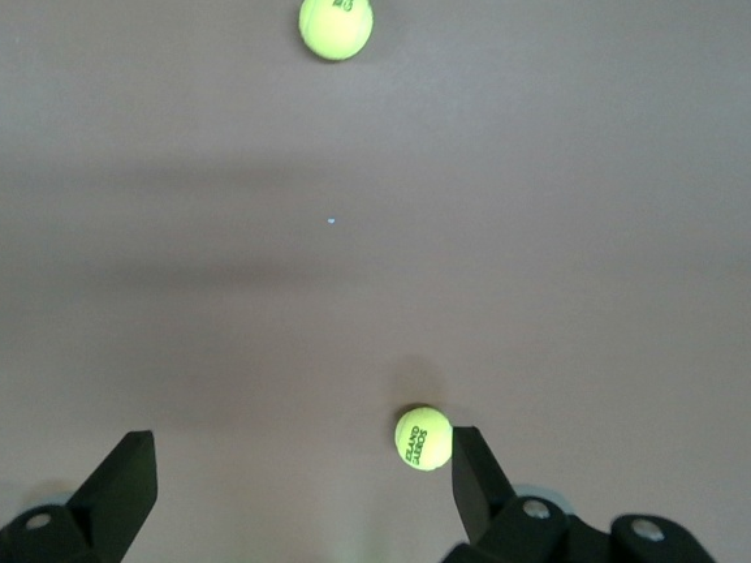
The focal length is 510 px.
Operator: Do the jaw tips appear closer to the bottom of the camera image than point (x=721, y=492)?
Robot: No
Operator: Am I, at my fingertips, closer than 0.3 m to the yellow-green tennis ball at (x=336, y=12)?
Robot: No
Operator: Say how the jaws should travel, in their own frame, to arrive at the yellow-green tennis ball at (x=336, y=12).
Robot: 0.013 m right, 0.239 m up, 0.313 m forward
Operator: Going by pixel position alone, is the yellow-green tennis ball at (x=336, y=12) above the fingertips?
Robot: Yes
